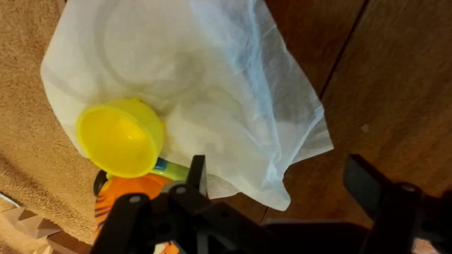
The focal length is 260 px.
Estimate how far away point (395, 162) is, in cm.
21.5
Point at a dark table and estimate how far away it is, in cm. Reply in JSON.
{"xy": [399, 106], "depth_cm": 18.2}
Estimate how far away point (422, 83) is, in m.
0.170
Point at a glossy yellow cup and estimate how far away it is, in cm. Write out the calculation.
Position in the image: (119, 139)
Opposite edges: (77, 138), (164, 138)
Apparent size = 164 - 77 = 87 px
Physical size ≈ 6.2 cm
Depth = focal length · physical size / apparent size = 260 · 6.2 / 87 = 18.5 cm
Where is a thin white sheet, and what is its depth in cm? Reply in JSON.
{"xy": [204, 92], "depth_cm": 17.9}
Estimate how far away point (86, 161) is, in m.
0.245
